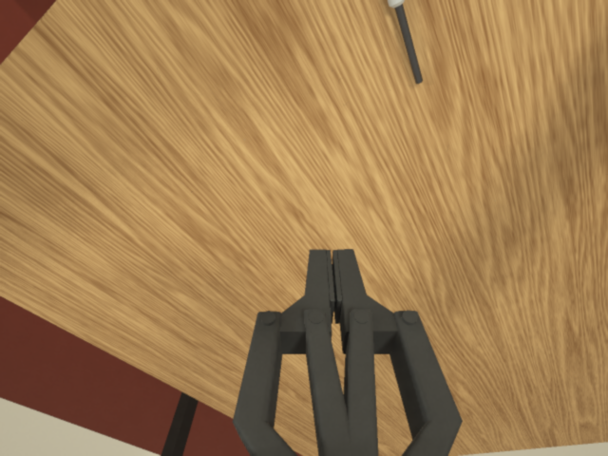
The screwdriver @ x=407, y=38 has a depth from the camera of 0.309 m.
The distance between the camera and pixel x=240, y=11 comes out to 0.312 m.
Between the screwdriver @ x=407, y=38 and pixel x=0, y=43, the distance is 1.388 m.
The distance from the camera to pixel x=467, y=408 is 0.912 m.
From where the picture was taken, pixel x=32, y=65 is about 0.356 m away.
Measured point to point, pixel x=467, y=408 and pixel x=240, y=11 are 1.092 m apart.
The z-distance from the camera to pixel x=547, y=405 is 0.867 m.
